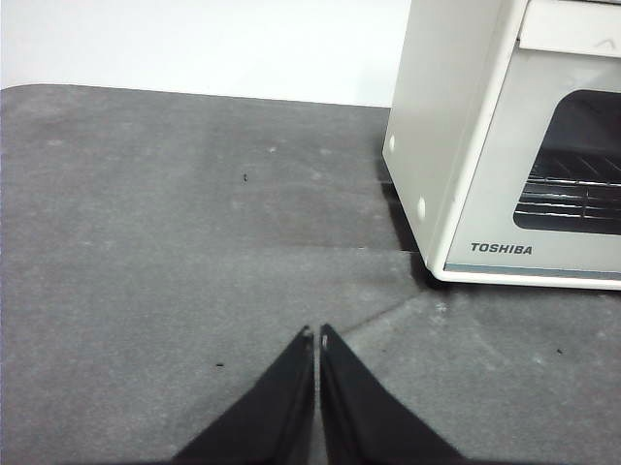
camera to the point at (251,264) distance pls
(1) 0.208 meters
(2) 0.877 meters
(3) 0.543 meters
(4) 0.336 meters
4
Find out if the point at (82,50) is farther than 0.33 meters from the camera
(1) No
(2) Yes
2
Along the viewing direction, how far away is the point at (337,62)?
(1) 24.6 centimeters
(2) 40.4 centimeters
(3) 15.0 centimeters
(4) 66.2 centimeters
4
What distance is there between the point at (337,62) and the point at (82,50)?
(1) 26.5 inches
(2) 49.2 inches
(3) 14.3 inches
3
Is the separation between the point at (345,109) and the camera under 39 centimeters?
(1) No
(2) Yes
1
